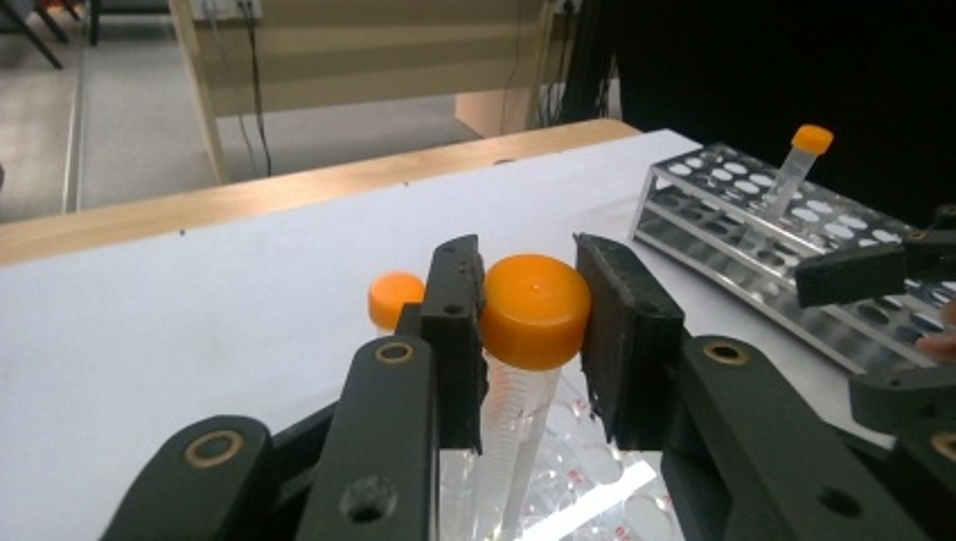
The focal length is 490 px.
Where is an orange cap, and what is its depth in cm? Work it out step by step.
Pixel: (535, 312)
Opposite edges: (529, 369), (541, 255)
Apparent size = √((541 − 529)² + (369 − 255)²) = 115 px
True size ≈ 2.3 cm
Distance from the camera = focal length × true size / apparent size = 490 × 2.3 / 115 = 9.8 cm
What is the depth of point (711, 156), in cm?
42.3
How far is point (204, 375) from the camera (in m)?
0.283
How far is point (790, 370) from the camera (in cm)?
32.9
